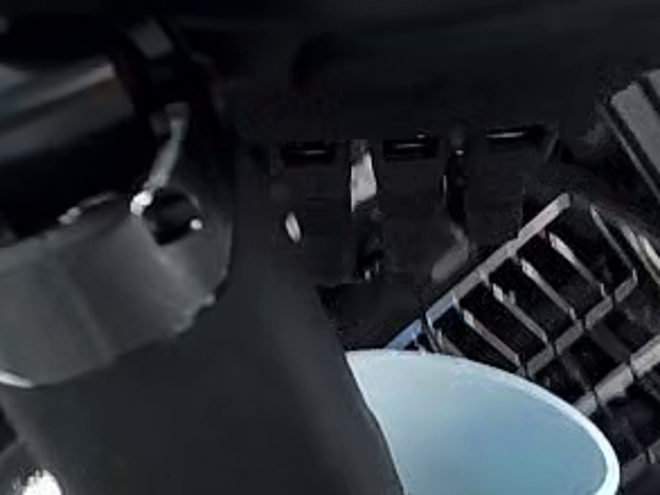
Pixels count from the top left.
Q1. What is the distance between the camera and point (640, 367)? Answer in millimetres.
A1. 292 millimetres

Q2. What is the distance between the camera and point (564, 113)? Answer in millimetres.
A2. 71 millimetres

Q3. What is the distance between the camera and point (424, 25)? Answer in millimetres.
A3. 53 millimetres

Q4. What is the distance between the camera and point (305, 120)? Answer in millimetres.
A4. 68 millimetres

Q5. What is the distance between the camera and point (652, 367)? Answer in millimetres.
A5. 291 millimetres

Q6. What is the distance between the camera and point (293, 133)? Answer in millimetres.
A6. 70 millimetres

